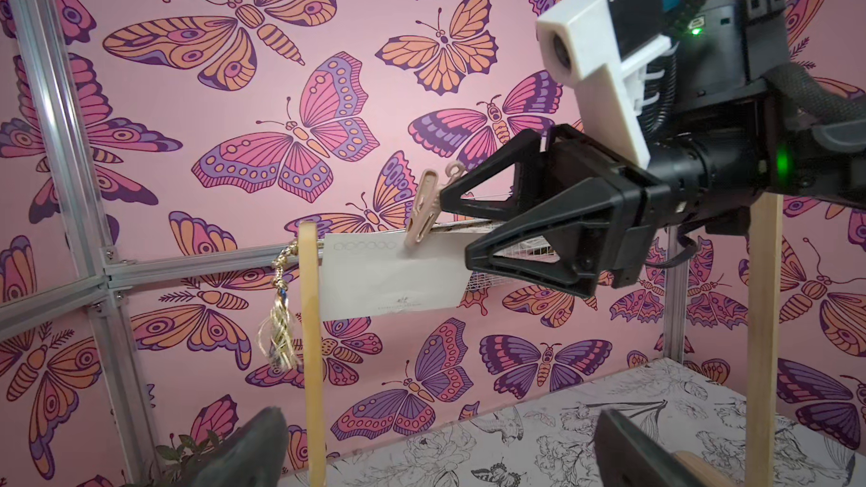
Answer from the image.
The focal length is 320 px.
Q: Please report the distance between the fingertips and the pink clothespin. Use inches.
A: 5.9 inches
